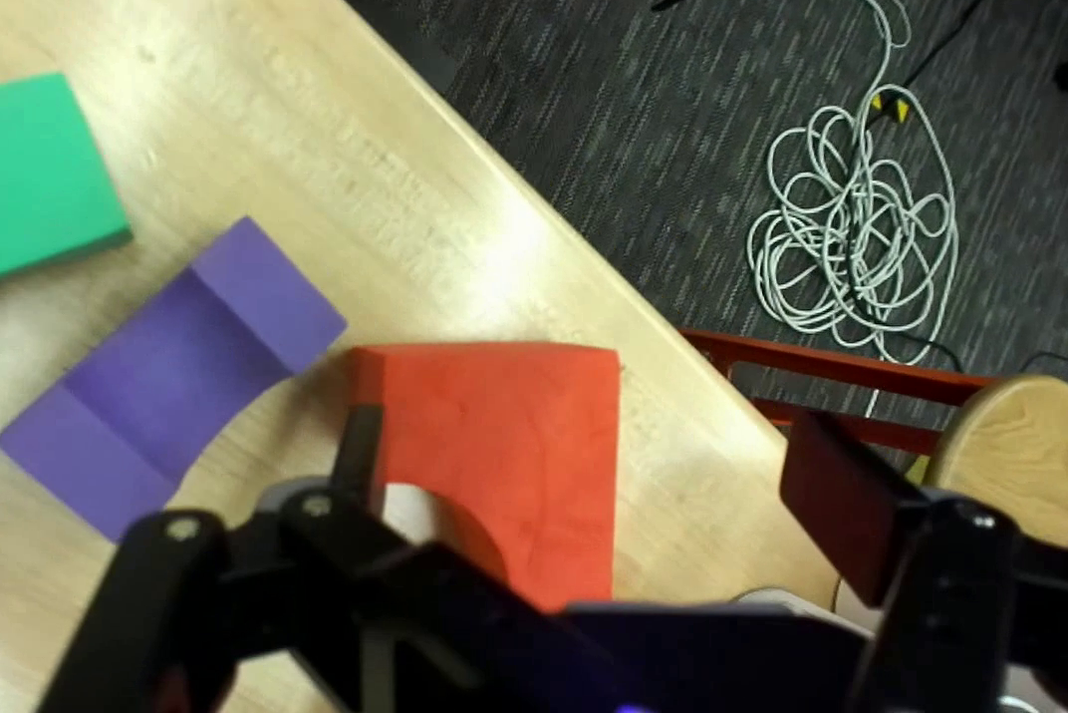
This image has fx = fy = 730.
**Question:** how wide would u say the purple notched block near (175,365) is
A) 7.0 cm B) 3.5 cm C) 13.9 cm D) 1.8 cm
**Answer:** B

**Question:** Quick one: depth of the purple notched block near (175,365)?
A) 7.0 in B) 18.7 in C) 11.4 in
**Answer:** A

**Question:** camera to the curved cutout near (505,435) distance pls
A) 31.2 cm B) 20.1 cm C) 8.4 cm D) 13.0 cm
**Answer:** B

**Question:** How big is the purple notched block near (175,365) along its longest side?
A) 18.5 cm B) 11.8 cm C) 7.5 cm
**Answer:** C

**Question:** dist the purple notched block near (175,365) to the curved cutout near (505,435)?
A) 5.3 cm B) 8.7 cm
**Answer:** B

